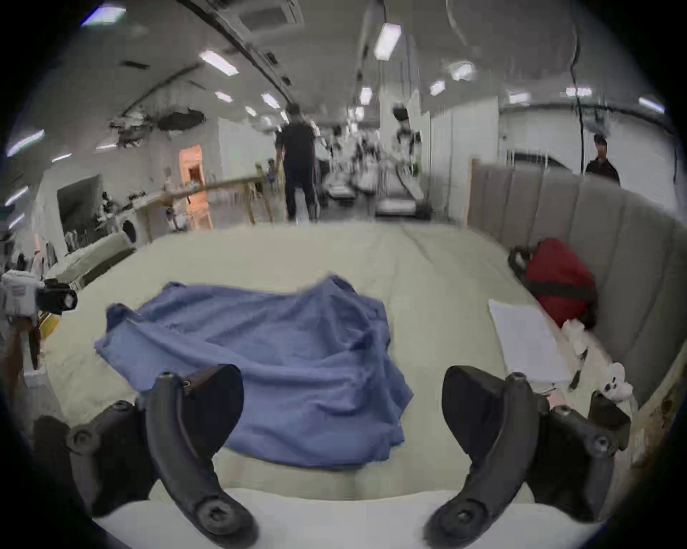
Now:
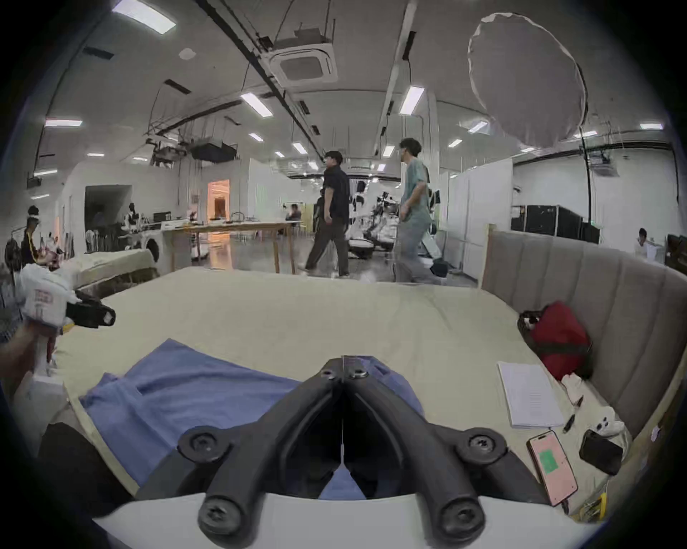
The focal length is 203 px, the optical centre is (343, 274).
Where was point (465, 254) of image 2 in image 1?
[450, 198]
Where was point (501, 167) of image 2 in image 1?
[486, 104]
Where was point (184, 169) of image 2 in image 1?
[153, 143]
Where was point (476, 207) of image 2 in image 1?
[460, 149]
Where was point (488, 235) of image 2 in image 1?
[472, 168]
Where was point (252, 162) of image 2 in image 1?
[221, 122]
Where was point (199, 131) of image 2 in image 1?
[163, 102]
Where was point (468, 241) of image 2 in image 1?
[454, 184]
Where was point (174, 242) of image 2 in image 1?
[148, 217]
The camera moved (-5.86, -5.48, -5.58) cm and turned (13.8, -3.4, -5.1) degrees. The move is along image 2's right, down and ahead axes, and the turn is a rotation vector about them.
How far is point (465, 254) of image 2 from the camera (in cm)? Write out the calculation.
In image 1: (450, 198)
Lens distortion: too large to triangulate
Estimated depth: about 295.5 cm
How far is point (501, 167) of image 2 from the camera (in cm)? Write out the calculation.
In image 1: (486, 104)
Lens distortion: too large to triangulate
Estimated depth: about 188.6 cm
